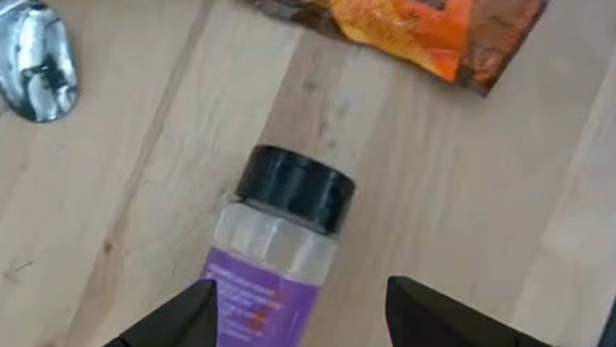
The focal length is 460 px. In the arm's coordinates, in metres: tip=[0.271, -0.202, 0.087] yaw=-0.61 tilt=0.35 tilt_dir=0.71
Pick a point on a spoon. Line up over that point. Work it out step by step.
Spoon: at (25, 47)
Going straight down, the gripper lands at: (272, 264)
Gap right in the image ≈ -0.100 m
Gap up in the image ≈ 0.090 m
Image right, in the arm's axes = (cos(yaw), sin(yaw)) = (cos(-0.61), sin(-0.61)) = (0.820, -0.573)
Image up, in the arm's axes = (-sin(yaw), cos(yaw)) = (0.573, 0.820)
Move = gap right · image right + gap up · image up = -0.100 · (0.820, -0.573) + 0.090 · (0.573, 0.820) = (-0.030, 0.131) m
Goal = tip + move = (0.271, -0.202) + (-0.030, 0.131) = (0.241, -0.071) m
Distance to move = √((-0.030)² + 0.131²) = 0.134 m
Lined up before the move (within 0.02 m)? 0.134 ≥ 0.02, so no
